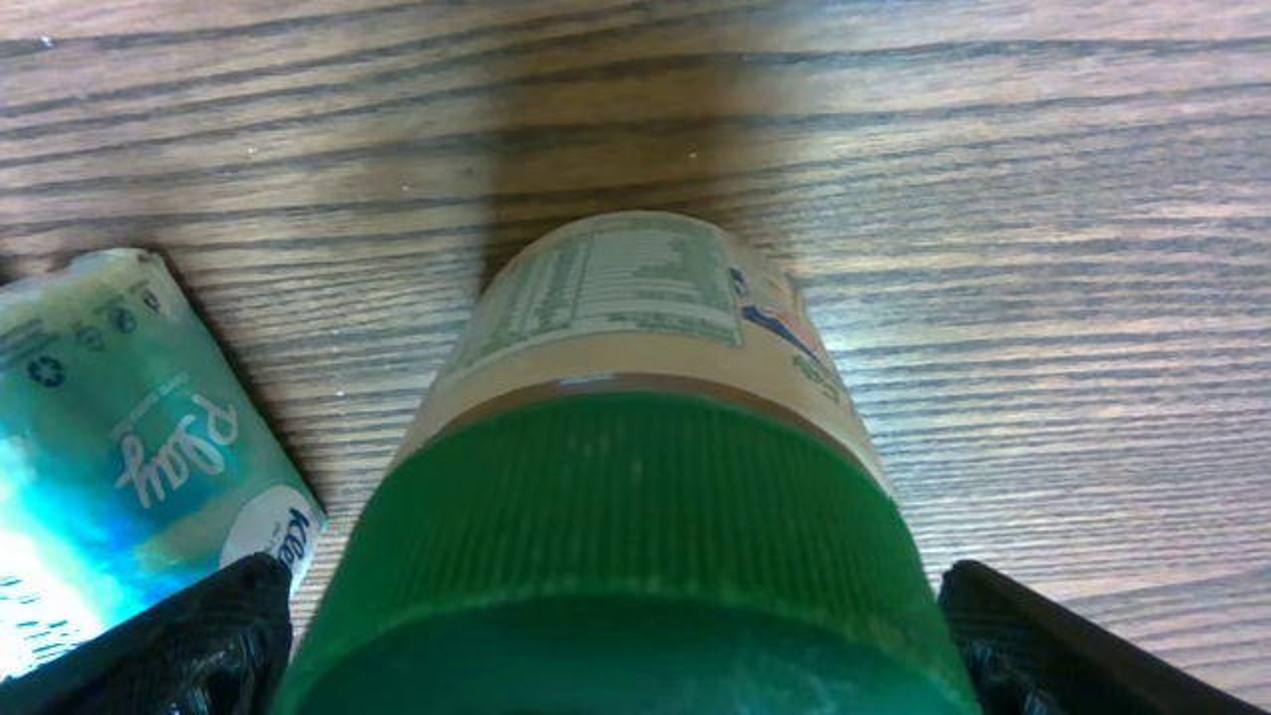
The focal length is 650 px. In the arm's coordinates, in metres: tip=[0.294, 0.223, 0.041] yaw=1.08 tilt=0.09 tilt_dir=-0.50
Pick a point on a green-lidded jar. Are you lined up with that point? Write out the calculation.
Green-lidded jar: pixel (632, 553)
Going straight down, the gripper lands at: (631, 408)
Error right in the picture ≈ 0.000 m
Error up in the picture ≈ 0.038 m (as if seen from straight overhead; perspective puts the point's pixel below the landing spot)
Picture right, in the arm's axes = (cos(yaw), sin(yaw)) = (cos(1.08), sin(1.08)) = (0.471, 0.882)
Picture up, in the arm's axes = (-sin(yaw), cos(yaw)) = (-0.882, 0.471)
Move = error right × picture right + error up × picture up = 0.000 × (0.471, 0.882) + 0.038 × (-0.882, 0.471) = (-0.034, 0.018) m
New position = tip + move = (0.294, 0.223) + (-0.034, 0.018) = (0.260, 0.241) m
Distance to move = √((-0.034)² + 0.018²) = 0.038 m
Lined up (within 0.02 m)? 0.038 ≥ 0.02, so no
